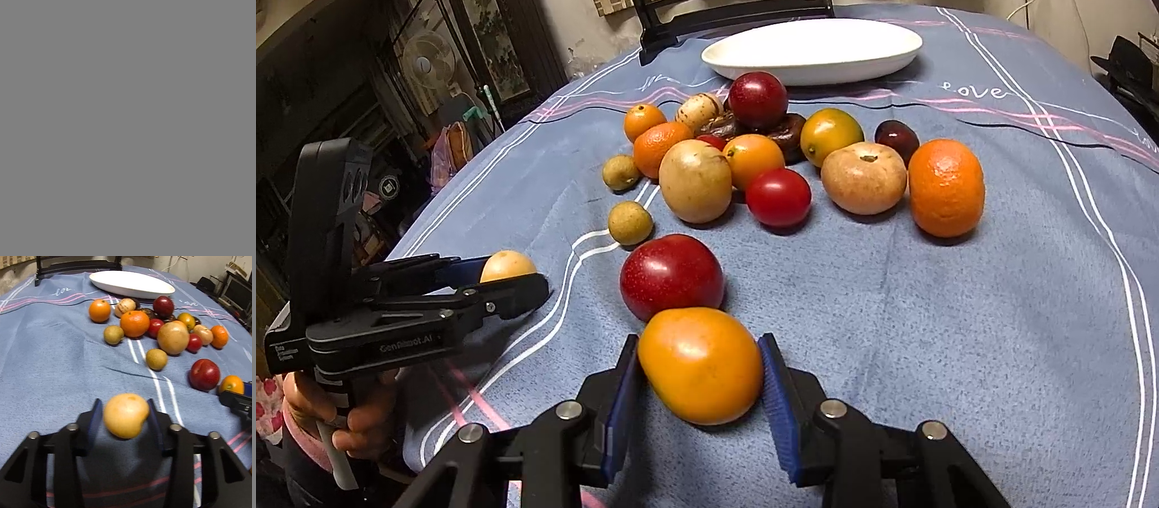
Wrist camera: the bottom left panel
* **breadth of the pale yellow fruit @ 125,415:** 3.4 cm
* **the pale yellow fruit @ 125,415 distance from viewpoint:** 9.6 cm
